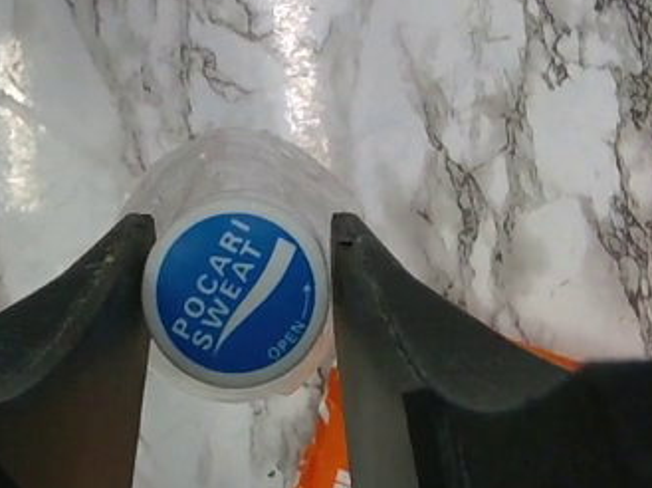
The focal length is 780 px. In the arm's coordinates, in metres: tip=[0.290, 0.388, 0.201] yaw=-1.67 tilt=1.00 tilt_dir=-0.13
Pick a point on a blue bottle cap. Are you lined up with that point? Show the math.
Blue bottle cap: pixel (234, 274)
Going straight down, the gripper lands at: (241, 234)
Gap right in the image: about -0.001 m
Gap up in the image: about -0.007 m
Image right, in the arm's axes = (cos(yaw), sin(yaw)) = (cos(-1.67), sin(-1.67)) = (-0.099, -0.995)
Image up, in the arm's axes = (-sin(yaw), cos(yaw)) = (0.995, -0.099)
Move = gap right * image right + gap up * image up = -0.001 * (-0.099, -0.995) + (-0.007) * (0.995, -0.099) = (-0.007, 0.002) m
New position = tip + move = (0.290, 0.388) + (-0.007, 0.002) = (0.283, 0.390) m
Distance to move = sqrt((-0.007)^2 + 0.002^2) = 0.007 m
Lined up (within 0.02 m)? 0.007 < 0.02, so yes
